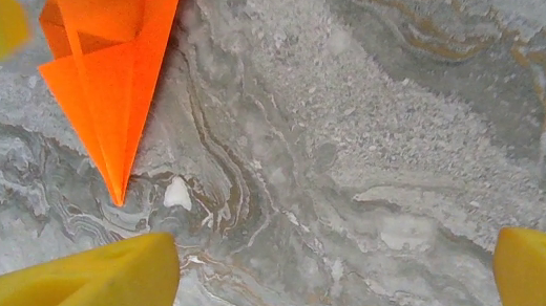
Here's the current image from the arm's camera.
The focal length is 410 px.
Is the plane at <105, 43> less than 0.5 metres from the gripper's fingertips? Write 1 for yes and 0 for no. 1
